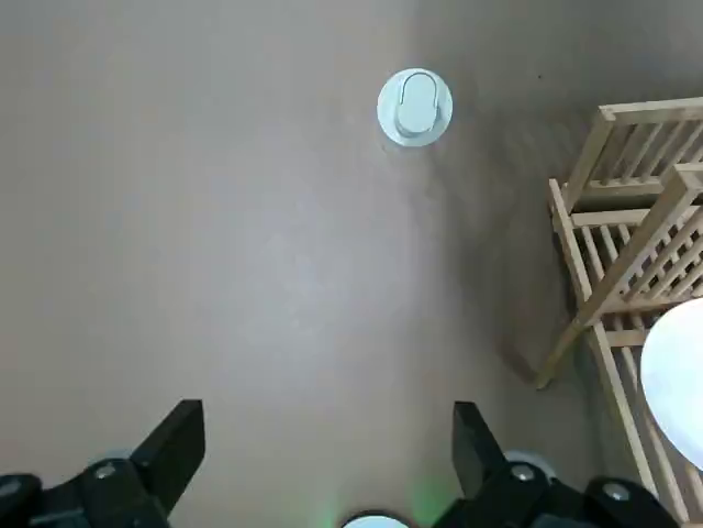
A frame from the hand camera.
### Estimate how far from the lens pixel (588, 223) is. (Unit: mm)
535

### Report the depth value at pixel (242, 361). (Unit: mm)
641

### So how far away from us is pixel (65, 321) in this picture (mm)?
636

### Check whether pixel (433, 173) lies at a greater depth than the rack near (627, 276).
Yes

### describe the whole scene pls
The camera looks down at a mostly empty grey surface, with two black gripper fingers coming in from the bottom. A pale round object with a raised tab-like part sits near the top. On the right is a light wooden slatted rack with a white disc-like item against it, partly cut off by the frame.

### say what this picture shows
A gripper's black fingers over a grey surface, with a small pale round object near the top and a slatted wooden rack holding a white round item on the right.

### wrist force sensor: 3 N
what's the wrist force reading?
3 N

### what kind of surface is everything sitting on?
It's a smooth, plain grey surface with a slight sheen.

